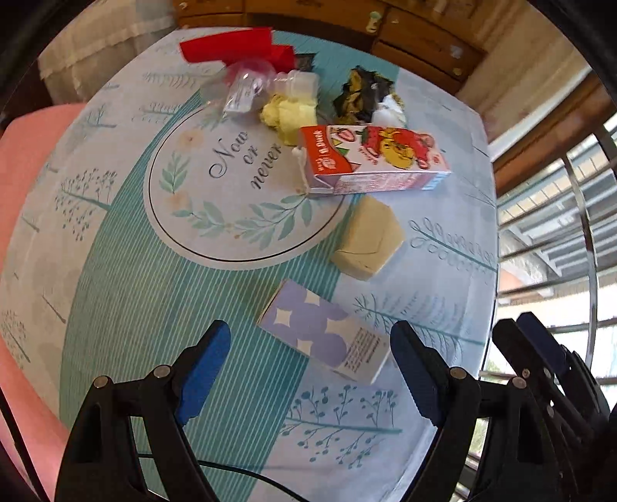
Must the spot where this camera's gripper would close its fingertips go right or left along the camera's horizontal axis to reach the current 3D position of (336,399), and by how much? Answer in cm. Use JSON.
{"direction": "right", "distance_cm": 2.3}

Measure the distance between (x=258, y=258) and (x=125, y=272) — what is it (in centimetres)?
11.9

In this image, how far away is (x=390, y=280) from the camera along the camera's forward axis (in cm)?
19.1

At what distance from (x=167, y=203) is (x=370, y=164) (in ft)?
0.565

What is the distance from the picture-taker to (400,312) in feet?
0.609

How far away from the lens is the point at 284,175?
19.8 centimetres

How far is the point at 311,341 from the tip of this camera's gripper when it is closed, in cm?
1.4

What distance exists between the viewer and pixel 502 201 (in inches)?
23.61

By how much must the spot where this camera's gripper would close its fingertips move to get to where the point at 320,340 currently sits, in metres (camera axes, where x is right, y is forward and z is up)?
(0.008, 0.006, -0.013)

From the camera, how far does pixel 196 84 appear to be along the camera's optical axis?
0.710ft

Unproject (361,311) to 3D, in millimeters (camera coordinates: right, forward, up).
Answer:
(43, 181, -39)

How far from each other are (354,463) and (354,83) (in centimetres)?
34.5

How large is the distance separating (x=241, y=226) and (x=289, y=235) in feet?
0.128

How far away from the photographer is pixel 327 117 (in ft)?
0.732

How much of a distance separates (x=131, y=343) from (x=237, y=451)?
0.402 ft

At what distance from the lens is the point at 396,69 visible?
28.3 centimetres

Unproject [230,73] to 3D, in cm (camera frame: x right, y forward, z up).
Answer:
(-7.9, 17.6, 19.1)

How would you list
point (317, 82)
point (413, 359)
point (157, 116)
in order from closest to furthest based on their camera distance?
point (413, 359)
point (317, 82)
point (157, 116)

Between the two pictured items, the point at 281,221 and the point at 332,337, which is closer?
the point at 332,337

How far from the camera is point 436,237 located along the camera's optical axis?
0.684 ft

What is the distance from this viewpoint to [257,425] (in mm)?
148

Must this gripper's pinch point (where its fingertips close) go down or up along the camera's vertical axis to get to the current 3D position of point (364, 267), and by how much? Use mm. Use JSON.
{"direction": "up", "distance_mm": 31}

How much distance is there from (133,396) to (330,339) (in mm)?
111

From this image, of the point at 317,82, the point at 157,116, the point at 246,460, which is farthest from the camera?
the point at 157,116

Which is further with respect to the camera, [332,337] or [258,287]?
[258,287]

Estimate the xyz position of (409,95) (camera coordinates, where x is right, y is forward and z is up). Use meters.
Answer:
(0.151, 0.265, 0.245)

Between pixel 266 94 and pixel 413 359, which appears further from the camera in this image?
pixel 266 94
